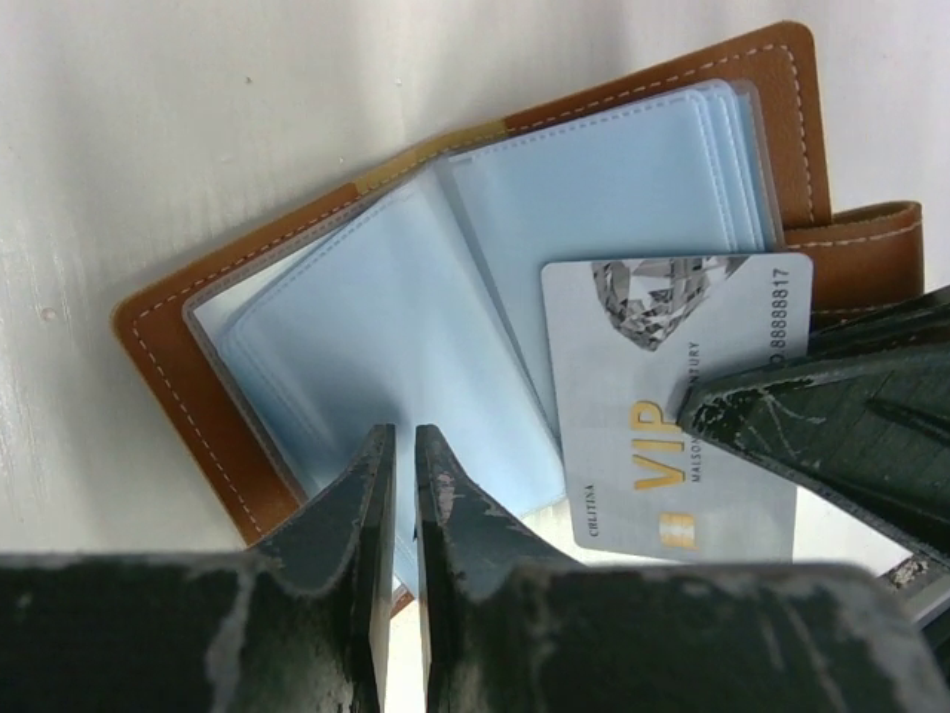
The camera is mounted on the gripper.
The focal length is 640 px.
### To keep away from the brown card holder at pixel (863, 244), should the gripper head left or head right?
left

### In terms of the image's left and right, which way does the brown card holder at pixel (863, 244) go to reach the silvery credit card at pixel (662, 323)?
left

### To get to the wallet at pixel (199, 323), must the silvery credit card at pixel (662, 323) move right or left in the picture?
left

